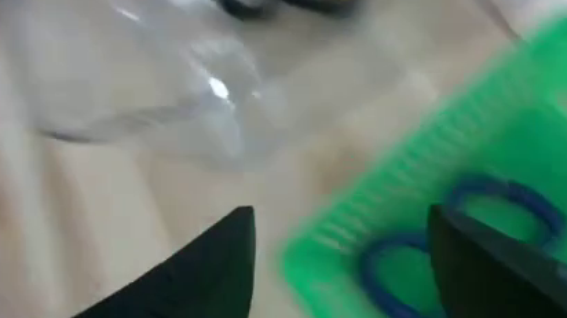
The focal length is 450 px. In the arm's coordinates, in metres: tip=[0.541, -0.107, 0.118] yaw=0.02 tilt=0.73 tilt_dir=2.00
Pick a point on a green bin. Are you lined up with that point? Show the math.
Green bin: pixel (558, 170)
Going straight down, the gripper lands at: (413, 261)
Error right in the picture ≈ 0.069 m
Error up in the picture ≈ 0.040 m
Picture right, in the arm's axes = (cos(yaw), sin(yaw)) = (cos(0.02), sin(0.02)) = (1.000, 0.020)
Picture up, in the arm's axes = (-sin(yaw), cos(yaw)) = (-0.020, 1.000)
Move = error right * picture right + error up * picture up = 0.069 * (1.000, 0.020) + 0.040 * (-0.020, 1.000) = (0.068, 0.041) m
Target = tip + move = (0.541, -0.107) + (0.068, 0.041) = (0.609, -0.066) m
Length of the move = sqrt(0.068^2 + 0.041^2) = 0.079 m
Lined up (within 0.02 m)? 0.079 >= 0.02, so no
